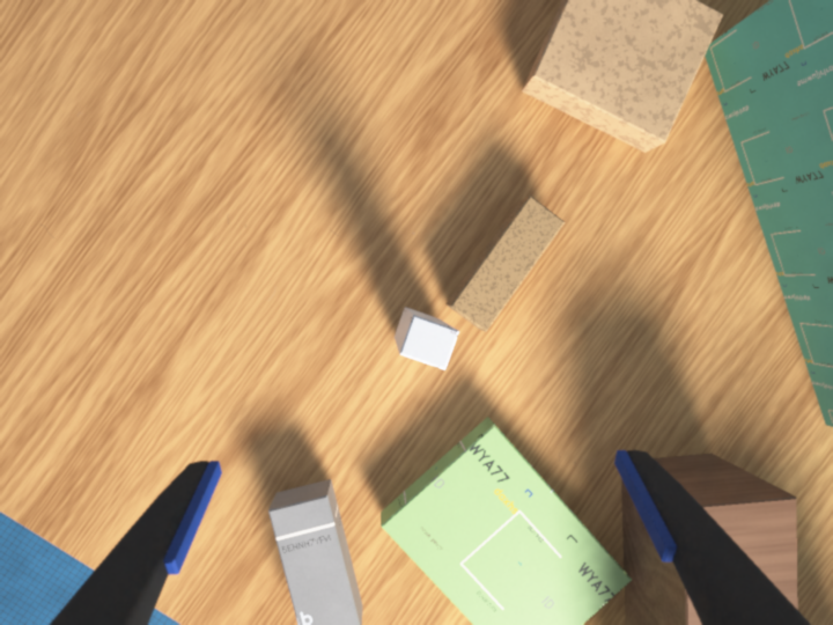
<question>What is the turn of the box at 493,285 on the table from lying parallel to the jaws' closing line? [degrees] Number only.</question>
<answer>53</answer>
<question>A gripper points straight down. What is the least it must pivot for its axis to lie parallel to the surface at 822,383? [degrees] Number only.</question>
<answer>0</answer>
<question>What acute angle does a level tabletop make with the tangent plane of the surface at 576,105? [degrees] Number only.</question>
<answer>89</answer>
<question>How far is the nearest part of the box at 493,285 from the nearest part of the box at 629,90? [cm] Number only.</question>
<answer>5.4</answer>
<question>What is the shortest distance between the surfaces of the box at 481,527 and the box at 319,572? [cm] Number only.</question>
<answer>2.2</answer>
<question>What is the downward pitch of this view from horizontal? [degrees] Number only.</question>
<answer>85</answer>
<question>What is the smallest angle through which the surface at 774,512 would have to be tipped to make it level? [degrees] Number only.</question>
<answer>0</answer>
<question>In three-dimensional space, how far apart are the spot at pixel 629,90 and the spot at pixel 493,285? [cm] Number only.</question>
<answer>12.1</answer>
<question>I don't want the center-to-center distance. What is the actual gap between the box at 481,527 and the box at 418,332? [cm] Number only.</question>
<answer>5.0</answer>
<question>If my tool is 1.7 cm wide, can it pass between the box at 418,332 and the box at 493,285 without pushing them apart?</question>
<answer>No.</answer>
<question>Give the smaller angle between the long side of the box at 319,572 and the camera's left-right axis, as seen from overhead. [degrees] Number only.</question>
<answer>77</answer>
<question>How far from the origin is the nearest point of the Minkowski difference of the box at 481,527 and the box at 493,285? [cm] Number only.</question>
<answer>4.9</answer>
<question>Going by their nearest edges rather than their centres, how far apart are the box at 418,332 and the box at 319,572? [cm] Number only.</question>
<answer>8.5</answer>
